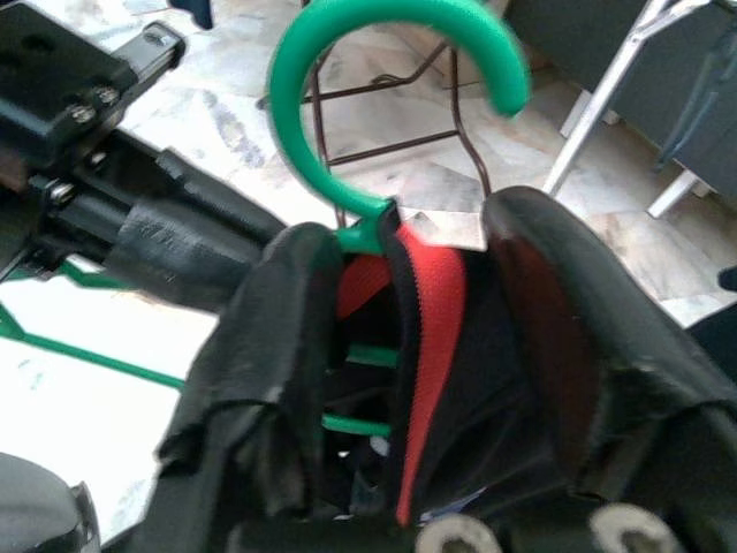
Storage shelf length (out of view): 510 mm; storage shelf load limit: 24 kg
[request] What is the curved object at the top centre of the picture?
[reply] A green hook
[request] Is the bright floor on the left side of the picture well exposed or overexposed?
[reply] Overexposed
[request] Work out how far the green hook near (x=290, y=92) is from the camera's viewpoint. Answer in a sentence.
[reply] From the viewpoint of this photo, the green hook near (x=290, y=92) is 7.9 cm away.
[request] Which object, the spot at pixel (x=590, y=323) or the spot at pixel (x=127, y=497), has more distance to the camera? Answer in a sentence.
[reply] Between the spot at pixel (x=590, y=323) and the spot at pixel (x=127, y=497), the greater distance from the camera belongs to the spot at pixel (x=127, y=497).
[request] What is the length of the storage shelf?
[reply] 510 mm
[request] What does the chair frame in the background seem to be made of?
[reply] Metal tubing
